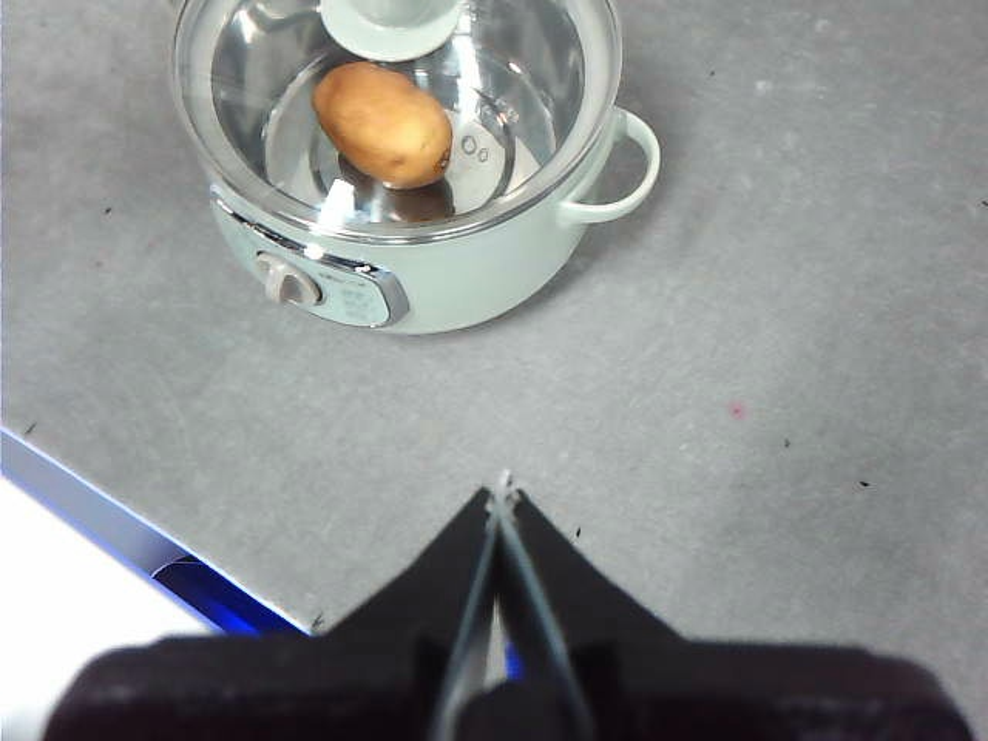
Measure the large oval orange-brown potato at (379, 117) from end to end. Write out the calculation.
True span ~ 8.9 cm
Edge pixels: (332, 70), (439, 177)
Apparent span = sqrt((439 - 332)**2 + (177 - 70)**2) = 151 px
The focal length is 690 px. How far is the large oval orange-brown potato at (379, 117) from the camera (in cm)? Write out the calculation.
Distance from the camera = focal length * true span / apparent span = 690 * 8.9 / 151 = 40.7 cm
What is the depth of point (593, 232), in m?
0.498
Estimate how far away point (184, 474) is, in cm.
43.2
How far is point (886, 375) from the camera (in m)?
0.469
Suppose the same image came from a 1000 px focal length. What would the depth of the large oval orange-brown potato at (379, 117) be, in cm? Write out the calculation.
Distance from the camera = focal length * true span / apparent span = 1000 * 8.9 / 151 = 58.9 cm
